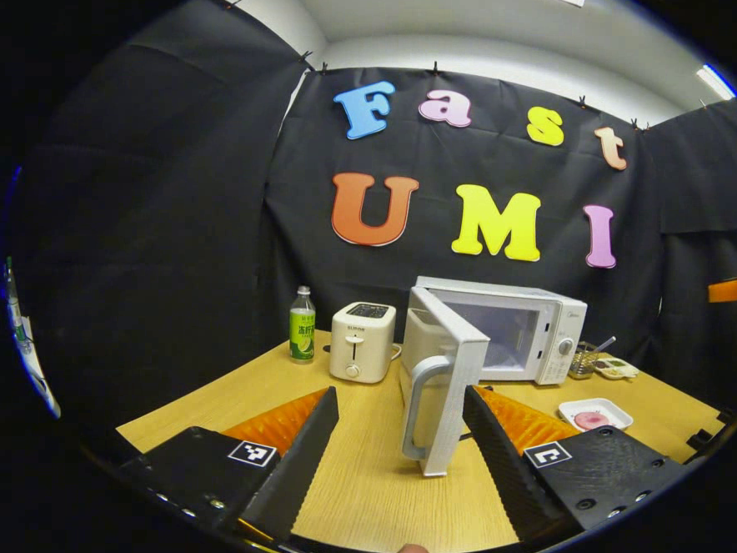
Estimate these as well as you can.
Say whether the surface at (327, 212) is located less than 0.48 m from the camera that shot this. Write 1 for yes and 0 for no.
0
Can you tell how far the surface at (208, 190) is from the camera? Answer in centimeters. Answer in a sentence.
Relative to the camera, the surface at (208, 190) sits at a depth of 72.4 cm.
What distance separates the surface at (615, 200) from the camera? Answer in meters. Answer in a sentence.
The range from the camera to the surface at (615, 200) is 0.690 m.
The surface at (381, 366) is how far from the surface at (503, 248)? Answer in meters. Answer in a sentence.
The surface at (503, 248) and the surface at (381, 366) sit about 0.619 m from each other.
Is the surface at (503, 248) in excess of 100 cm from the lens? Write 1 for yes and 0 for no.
0
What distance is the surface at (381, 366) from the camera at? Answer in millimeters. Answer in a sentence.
In camera coordinates, the surface at (381, 366) has a depth of 526 mm.
